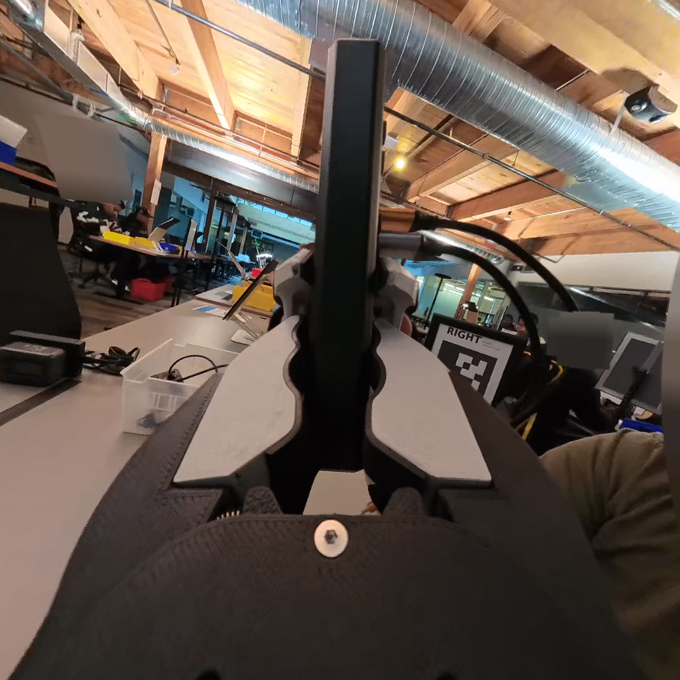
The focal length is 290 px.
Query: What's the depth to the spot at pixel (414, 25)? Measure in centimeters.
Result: Approximately 182.6 cm.
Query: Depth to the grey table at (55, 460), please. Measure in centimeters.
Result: I'd estimate 36.0 cm.
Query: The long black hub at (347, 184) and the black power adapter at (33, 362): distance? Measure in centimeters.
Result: Best guess: 64.8 cm.
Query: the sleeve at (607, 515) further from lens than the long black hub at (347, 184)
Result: yep
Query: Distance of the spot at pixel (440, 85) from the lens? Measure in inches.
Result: It's about 82.2 in away.
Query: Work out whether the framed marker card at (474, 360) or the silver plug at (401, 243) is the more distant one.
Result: The farther one is the framed marker card.
